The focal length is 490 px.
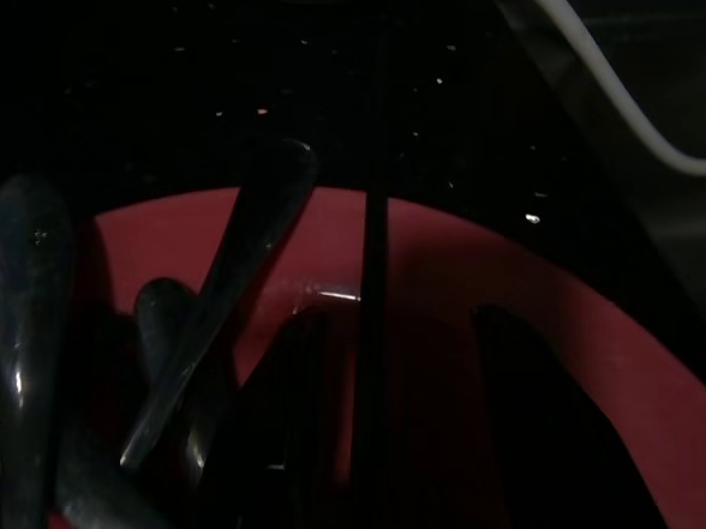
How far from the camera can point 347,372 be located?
0.363ft

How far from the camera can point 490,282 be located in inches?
4.75

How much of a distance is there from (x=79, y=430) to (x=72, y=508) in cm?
1.4

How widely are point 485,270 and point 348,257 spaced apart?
37 mm

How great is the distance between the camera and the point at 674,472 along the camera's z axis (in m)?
0.109

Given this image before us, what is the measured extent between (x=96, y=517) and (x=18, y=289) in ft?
0.151

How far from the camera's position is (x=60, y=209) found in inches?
4.40

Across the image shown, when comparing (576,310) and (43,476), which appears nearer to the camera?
(43,476)

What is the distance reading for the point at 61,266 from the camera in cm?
10.8

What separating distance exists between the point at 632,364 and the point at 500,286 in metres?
0.033

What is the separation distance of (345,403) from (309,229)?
0.050 metres

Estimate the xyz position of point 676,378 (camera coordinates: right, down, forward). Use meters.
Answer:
(0.070, 0.025, 0.105)

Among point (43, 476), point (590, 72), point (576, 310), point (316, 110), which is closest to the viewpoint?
point (43, 476)

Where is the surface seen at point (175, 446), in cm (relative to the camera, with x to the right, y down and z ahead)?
(-3.6, 3.7, 10.1)

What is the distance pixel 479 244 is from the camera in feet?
0.418

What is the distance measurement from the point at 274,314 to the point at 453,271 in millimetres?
48

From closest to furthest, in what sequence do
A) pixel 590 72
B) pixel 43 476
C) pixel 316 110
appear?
1. pixel 43 476
2. pixel 316 110
3. pixel 590 72

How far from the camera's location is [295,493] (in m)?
0.071

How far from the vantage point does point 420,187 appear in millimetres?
173

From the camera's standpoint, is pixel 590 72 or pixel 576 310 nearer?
pixel 576 310

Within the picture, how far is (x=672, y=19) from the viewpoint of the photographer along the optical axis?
29.7cm

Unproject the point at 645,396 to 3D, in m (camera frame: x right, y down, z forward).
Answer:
(0.063, 0.028, 0.105)

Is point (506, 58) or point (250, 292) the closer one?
point (250, 292)
